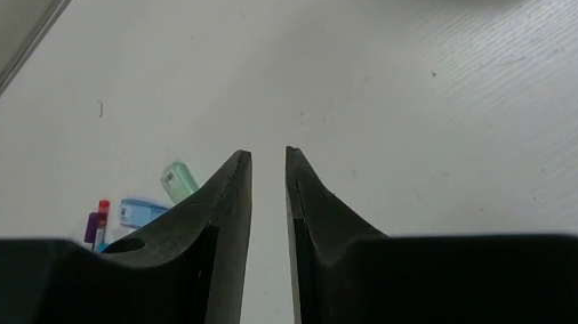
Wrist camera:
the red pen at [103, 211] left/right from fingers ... 7 inches left
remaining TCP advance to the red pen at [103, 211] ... 5 inches
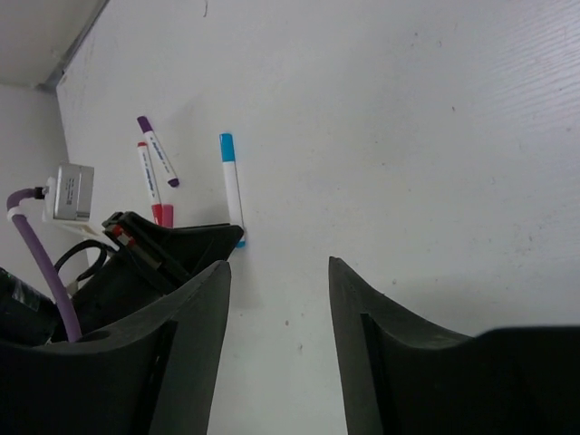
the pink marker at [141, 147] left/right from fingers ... 8 inches left
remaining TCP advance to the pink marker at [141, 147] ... 13 inches
